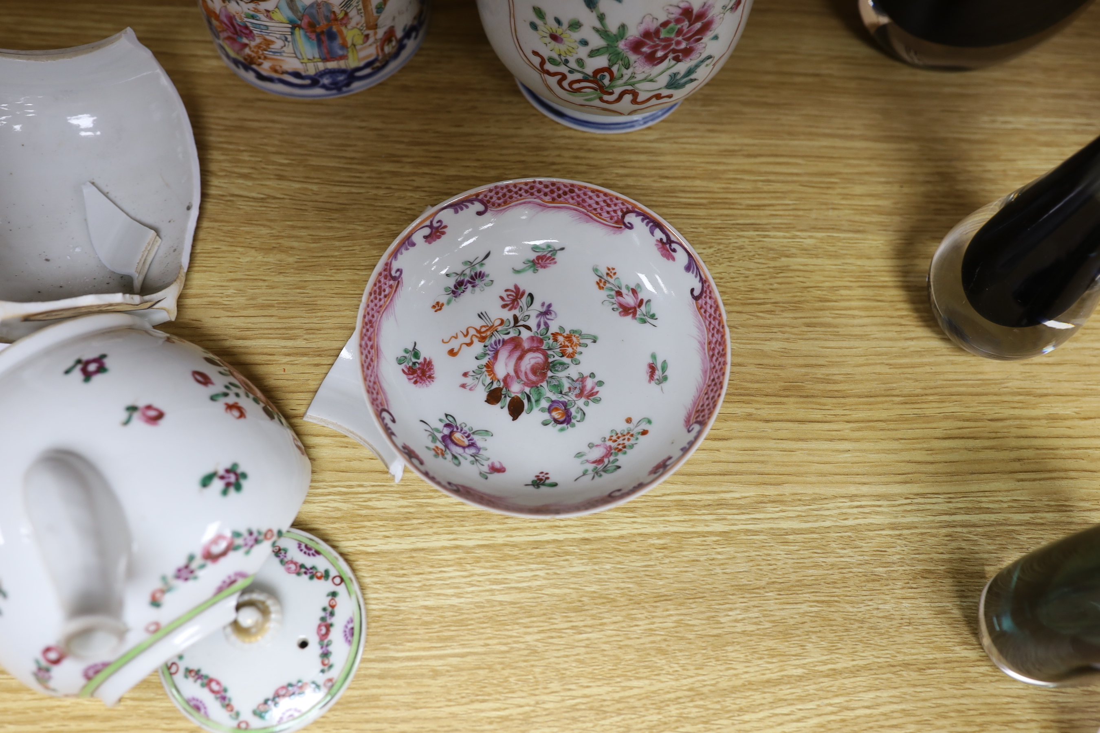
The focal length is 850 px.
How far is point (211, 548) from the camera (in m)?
0.276
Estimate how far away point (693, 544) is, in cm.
35.3
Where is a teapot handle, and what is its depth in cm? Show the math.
Location: (80, 547)
Opposite edges: (58, 450), (104, 655)
Size in the image = sqrt((104 - 58)^2 + (655 - 450)^2) = 210 px
Actual size: about 6.3 cm
Depth = focal length * actual size / size in the image = 850 * 6.3 / 210 = 25.5 cm
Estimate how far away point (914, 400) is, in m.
0.377
